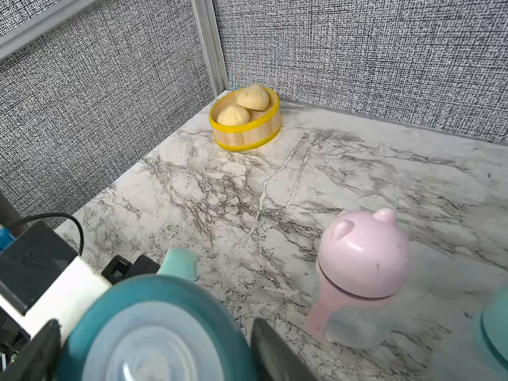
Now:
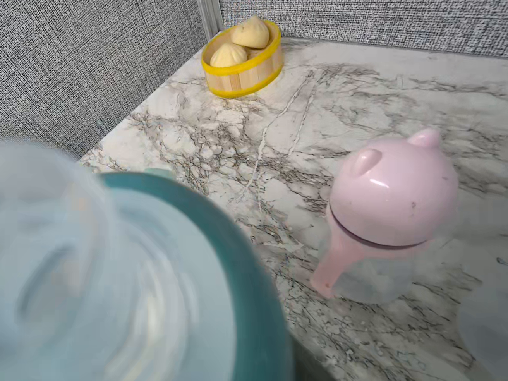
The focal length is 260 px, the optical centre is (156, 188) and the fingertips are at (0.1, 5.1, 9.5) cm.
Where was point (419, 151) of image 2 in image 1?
[381, 224]
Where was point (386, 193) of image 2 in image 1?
[358, 255]
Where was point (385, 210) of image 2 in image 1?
[358, 268]
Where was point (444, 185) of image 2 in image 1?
[399, 252]
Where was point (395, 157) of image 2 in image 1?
[363, 227]
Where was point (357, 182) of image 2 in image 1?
[337, 244]
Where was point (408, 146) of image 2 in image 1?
[373, 219]
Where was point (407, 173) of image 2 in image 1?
[372, 241]
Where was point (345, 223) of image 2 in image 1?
[330, 276]
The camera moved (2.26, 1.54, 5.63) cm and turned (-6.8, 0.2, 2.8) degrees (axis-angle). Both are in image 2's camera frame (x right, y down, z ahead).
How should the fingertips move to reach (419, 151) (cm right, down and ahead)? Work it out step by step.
In image 1: (381, 224)
Lens distortion: small
Corrected for the turn = (381, 224) rotated by (6.8, -0.2, -2.8) degrees = (379, 182)
Shift in x = 379 - 419 = -40 px
Pixels from centre = 379 - 156 = 223 px
Depth = (focal length * move right - pixels from centre * move ahead) / shift = (260 * 2.26 - 223 * 5.63) / (-40) = (587.6 - 1255.49) / (-40) = -667.89 / (-40) = 16.7 cm
Right of the camera: about 17.0 cm
Down from the camera: about -2.2 cm
Offset = (right, down, depth) - fingertips = (17.0, -2.2, 16.7) - (0.1, 5.1, 9.5) = (16.9, -7.3, 7.2) cm
Would closing now pinch that exact spot? no
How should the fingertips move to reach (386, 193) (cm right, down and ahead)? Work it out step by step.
In image 1: (358, 255)
Lens distortion: small
Corrected for the turn = (358, 255) rotated by (6.8, -0.2, -2.8) degrees = (355, 213)
Shift in x = 355 - 386 = -31 px
Pixels from centre = 355 - 156 = 199 px
Depth = (focal length * move right - pixels from centre * move ahead) / shift = (260 * 2.26 - 199 * 5.63) / (-31) = (587.6 - 1120.37) / (-31) = -532.77 / (-31) = 17.2 cm
Right of the camera = (x - centre x) * depth / focal length = (386 - 156) * 17.2 / 260 = 15.2 cm
Down from the camera = (y - centre y) * depth / focal length = (193 - 188) * 17.2 / 260 = 0.3 cm
Offset = (right, down, depth) - fingertips = (15.2, 0.3, 17.2) - (0.1, 5.1, 9.5) = (15.1, -4.8, 7.7) cm
Would closing now pinch that exact spot? no
